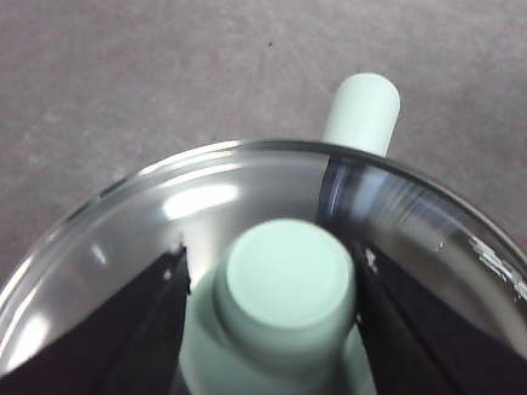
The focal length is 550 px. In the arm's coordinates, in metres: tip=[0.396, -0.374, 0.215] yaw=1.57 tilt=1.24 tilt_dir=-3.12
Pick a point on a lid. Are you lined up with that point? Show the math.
Lid: at (196, 199)
Going straight down, the gripper lands at: (275, 260)
Gap right in the image ≈ -0.029 m
Gap up in the image ≈ 0.055 m
Image right, in the arm's axes = (cos(yaw), sin(yaw)) = (cos(1.57), sin(1.57)) = (0.001, 1.000)
Image up, in the arm's axes = (-sin(yaw), cos(yaw)) = (-1.000, 0.001)
Move = gap right × image right + gap up × image up = -0.029 × (0.001, 1.000) + 0.055 × (-1.000, 0.001) = (-0.055, -0.029) m
Target = tip + move = (0.396, -0.374) + (-0.055, -0.029) = (0.341, -0.403) m
Length of the move = √((-0.055)² + (-0.029)²) = 0.062 m
Lined up (within 0.02 m)? 0.062 ≥ 0.02, so no
